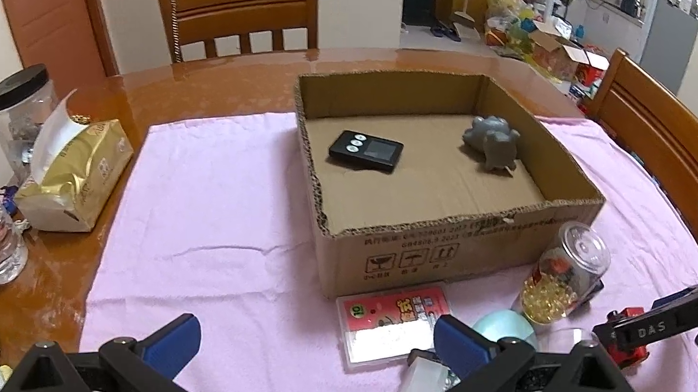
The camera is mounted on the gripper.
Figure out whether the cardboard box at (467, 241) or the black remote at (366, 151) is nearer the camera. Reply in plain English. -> Of the two, the black remote at (366, 151) and the cardboard box at (467, 241), the one nearest the camera is the cardboard box.
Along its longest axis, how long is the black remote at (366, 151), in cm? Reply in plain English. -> Taking its longest dimension, the black remote at (366, 151) measures about 6.9 cm.
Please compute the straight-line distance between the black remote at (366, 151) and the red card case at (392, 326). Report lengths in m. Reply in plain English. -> Measured in 3D, the distance from the black remote at (366, 151) to the red card case at (392, 326) is 0.180 m.
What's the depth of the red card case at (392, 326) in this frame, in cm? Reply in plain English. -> The z-distance from the camera to the red card case at (392, 326) is 24.2 cm.
